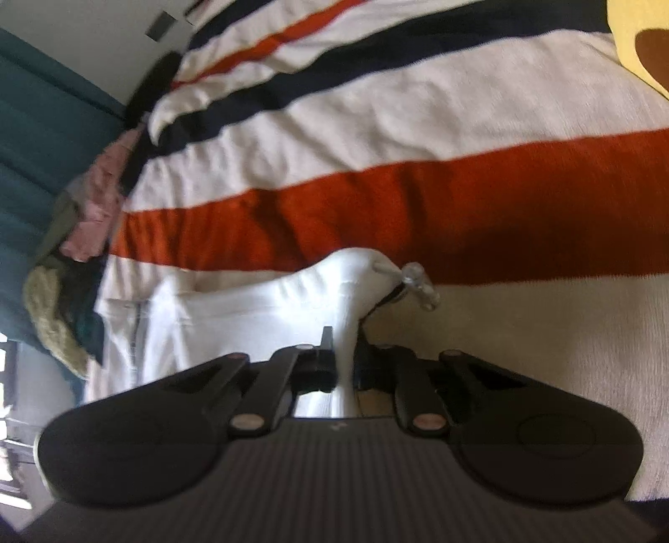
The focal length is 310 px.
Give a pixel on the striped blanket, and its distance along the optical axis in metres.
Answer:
[418, 200], 0.192 metres

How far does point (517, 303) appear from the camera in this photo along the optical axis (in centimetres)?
13.8

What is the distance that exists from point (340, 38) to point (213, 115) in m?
0.222

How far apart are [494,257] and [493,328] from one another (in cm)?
3.8

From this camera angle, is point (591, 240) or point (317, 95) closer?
point (591, 240)

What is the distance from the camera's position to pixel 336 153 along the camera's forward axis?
0.808 feet

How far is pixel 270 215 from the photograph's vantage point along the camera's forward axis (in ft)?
0.880

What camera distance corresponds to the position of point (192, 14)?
66.9 centimetres

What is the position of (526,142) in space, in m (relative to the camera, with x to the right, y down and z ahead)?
(0.113, -0.073, 0.157)

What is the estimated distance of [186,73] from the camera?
0.570m

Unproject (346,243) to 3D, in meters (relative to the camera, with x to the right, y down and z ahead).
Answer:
(0.003, -0.013, 0.215)

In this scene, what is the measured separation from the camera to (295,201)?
258mm

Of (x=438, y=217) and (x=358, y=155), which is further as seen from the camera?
(x=358, y=155)

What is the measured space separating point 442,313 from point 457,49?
0.719ft

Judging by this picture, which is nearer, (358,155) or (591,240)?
(591,240)

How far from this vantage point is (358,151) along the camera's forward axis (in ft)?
0.765

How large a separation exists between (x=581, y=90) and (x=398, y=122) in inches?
5.66

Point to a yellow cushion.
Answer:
(639, 33)

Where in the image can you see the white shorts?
(259, 318)

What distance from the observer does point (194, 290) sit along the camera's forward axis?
306 millimetres
